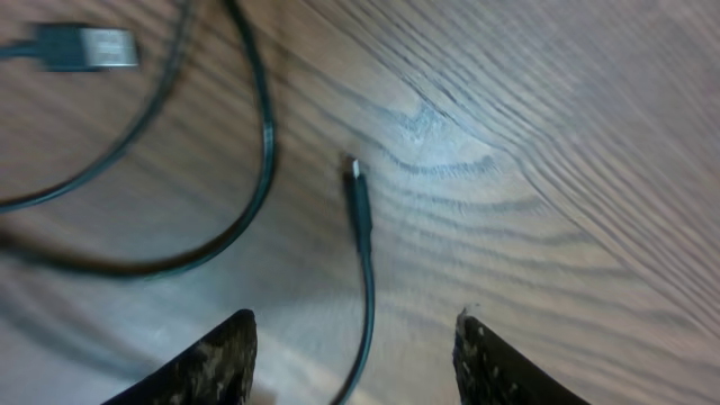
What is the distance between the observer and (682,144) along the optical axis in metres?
0.17

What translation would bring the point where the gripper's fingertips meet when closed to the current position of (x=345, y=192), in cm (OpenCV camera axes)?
(-0.5, -3.8, 5.8)

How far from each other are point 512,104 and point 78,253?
0.19 metres

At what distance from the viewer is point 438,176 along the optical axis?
0.16 metres

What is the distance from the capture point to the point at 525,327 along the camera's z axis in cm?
18.2

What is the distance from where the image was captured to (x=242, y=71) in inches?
5.35

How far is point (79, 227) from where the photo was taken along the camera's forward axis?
0.14 meters

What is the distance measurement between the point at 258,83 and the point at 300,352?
12.0 cm

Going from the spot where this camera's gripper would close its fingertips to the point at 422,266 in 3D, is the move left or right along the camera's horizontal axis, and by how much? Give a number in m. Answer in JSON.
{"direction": "right", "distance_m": 0.029}

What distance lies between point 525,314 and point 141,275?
0.582 ft

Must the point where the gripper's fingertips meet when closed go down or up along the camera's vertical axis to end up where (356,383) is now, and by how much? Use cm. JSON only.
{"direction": "down", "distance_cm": 5.4}

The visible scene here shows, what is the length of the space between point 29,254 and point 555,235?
224 mm

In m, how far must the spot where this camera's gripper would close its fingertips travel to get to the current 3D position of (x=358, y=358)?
0.09

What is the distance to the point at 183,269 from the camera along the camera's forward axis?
0.15 m

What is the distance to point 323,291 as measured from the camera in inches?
6.44

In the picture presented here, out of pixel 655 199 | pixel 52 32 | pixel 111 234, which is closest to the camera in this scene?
pixel 52 32

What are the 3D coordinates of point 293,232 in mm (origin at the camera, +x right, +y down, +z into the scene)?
(-29, 12, 155)

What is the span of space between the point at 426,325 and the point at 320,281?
5.6 cm

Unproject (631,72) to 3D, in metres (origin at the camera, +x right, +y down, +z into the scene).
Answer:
(0.115, -0.056, 0.154)

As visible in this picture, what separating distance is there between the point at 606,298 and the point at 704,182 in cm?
7.1

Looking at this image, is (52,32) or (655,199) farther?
(655,199)

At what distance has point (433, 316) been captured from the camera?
174 millimetres

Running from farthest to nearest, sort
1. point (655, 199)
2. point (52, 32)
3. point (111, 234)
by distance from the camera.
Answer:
point (655, 199), point (111, 234), point (52, 32)

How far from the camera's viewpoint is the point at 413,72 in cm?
14.3

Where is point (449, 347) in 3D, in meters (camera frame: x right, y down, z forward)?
(0.044, 0.071, 0.179)

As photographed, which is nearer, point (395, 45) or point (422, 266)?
point (395, 45)

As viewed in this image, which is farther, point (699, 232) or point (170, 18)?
point (699, 232)
